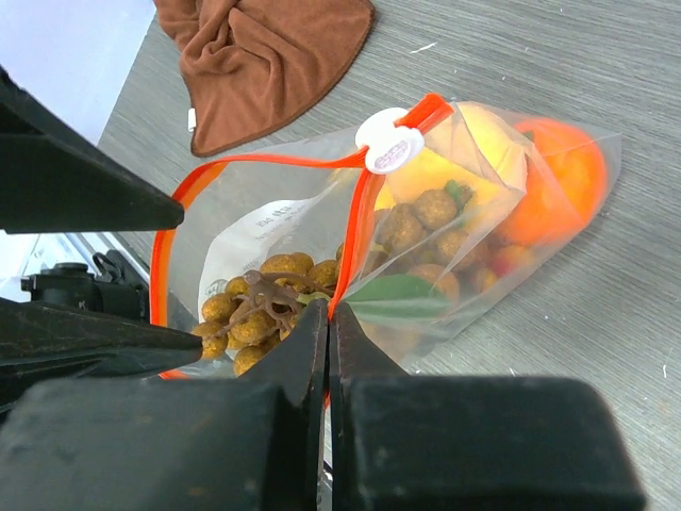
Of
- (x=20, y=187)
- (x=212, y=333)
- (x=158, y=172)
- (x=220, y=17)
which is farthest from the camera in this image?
(x=158, y=172)

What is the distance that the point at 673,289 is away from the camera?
279 millimetres

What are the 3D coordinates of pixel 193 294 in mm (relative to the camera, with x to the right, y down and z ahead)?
(-172, 41, 506)

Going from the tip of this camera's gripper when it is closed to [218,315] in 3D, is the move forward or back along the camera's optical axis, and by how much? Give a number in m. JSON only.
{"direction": "forward", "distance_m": 0.099}

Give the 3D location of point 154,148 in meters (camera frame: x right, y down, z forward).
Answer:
(-0.246, -0.153, 0.569)

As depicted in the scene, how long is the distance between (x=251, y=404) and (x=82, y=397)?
14mm

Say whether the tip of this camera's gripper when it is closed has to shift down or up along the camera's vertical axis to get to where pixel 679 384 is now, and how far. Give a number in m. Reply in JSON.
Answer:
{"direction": "down", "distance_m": 0.064}

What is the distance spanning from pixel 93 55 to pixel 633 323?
0.74 metres

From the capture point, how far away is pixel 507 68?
0.35m

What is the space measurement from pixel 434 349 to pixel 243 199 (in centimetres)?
27.0

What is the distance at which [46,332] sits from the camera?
11.2 centimetres

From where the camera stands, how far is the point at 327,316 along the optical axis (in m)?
0.13

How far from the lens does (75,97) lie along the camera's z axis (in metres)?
0.63

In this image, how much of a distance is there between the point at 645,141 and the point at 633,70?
0.177 feet

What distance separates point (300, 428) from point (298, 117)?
1.440 ft

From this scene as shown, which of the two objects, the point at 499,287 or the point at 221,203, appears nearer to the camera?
the point at 499,287

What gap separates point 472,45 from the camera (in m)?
0.36

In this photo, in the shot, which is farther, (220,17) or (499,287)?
(220,17)

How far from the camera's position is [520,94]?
0.34 metres

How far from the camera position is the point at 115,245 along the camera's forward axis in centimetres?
59.1

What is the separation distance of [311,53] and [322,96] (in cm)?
5.0

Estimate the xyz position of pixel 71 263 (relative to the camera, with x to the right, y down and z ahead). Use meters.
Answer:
(-0.299, 0.004, 0.471)

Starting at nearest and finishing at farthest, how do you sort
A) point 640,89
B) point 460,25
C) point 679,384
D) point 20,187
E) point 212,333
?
point 20,187, point 212,333, point 679,384, point 640,89, point 460,25

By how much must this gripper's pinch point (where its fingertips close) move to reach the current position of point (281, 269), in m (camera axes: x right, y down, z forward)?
(-0.028, -0.012, 0.086)

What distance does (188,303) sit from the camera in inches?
20.03

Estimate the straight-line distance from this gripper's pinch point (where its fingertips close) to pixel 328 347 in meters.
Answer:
0.04

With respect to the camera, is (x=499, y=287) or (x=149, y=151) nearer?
(x=499, y=287)
